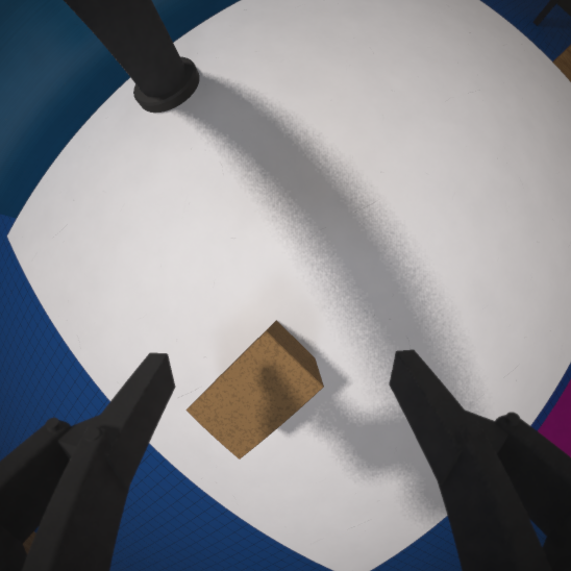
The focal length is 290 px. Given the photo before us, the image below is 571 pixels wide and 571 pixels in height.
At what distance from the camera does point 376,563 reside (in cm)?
26.5

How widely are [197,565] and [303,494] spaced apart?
55.25 inches

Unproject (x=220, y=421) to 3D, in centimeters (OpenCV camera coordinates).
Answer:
(-4.6, 9.7, 18.6)

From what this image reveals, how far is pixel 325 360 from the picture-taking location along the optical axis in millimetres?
281

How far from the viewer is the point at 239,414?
186 mm

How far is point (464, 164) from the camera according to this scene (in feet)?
0.931

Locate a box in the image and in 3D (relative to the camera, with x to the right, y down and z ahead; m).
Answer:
(258, 391), at (-0.018, 0.072, 0.186)

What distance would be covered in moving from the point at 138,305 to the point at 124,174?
0.163 m

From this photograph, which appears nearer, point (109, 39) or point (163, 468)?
point (109, 39)

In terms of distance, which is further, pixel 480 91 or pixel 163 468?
pixel 163 468

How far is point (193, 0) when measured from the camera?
0.313m

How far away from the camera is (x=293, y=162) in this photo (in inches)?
11.44

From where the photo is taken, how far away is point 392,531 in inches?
10.53

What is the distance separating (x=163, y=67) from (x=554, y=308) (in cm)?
57.6

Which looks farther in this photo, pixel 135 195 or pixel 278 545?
pixel 278 545

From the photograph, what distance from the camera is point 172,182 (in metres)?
0.295

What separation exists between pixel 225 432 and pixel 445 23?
0.651 meters

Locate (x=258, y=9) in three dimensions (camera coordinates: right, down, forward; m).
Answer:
(-0.041, -0.432, 0.304)
